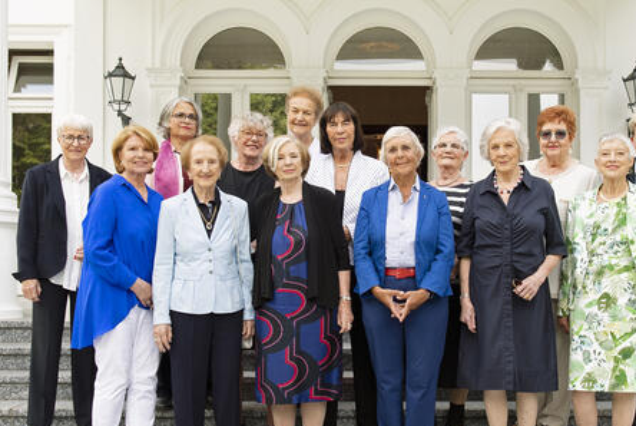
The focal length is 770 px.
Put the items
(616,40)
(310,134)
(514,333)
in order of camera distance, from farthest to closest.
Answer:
(616,40), (310,134), (514,333)

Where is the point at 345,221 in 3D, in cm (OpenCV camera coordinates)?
(15, 5, 418)

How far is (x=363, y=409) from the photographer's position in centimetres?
429

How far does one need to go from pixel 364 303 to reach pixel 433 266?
1.32 feet

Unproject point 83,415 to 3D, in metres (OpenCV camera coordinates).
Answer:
(-1.30, 1.13, 4.32)

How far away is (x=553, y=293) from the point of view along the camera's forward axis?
402 cm

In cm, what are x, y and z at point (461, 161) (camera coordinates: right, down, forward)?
(77, -27, 405)

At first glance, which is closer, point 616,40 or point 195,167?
point 195,167

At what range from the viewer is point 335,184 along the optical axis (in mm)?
4274

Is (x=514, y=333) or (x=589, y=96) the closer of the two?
(x=514, y=333)

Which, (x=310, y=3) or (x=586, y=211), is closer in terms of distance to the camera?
(x=586, y=211)

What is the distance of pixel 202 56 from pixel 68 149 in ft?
17.5

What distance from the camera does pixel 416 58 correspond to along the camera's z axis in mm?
9334

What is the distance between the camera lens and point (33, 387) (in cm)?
430

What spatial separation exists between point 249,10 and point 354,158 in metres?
5.23

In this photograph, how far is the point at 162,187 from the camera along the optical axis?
470 centimetres

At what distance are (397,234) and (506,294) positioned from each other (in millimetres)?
611

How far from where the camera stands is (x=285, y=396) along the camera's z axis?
377cm

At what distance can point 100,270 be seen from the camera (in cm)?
384

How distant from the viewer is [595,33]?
8.73 m

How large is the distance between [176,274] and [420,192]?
1.29 m

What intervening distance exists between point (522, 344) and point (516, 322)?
4.5 inches

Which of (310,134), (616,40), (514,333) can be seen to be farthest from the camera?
(616,40)
